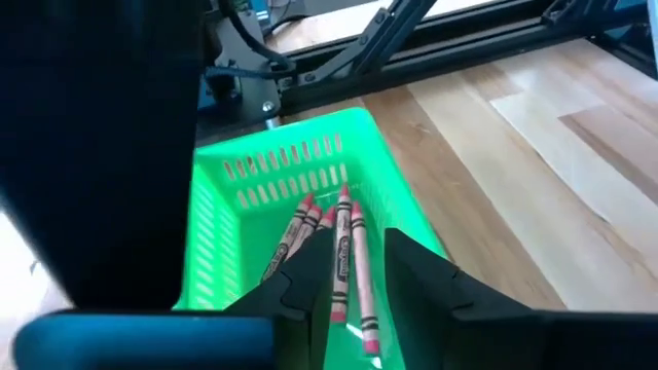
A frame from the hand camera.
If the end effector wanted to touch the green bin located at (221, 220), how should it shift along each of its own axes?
left by 7.8cm; down by 3.4cm; forward by 9.0cm
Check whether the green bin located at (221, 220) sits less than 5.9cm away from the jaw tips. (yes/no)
no
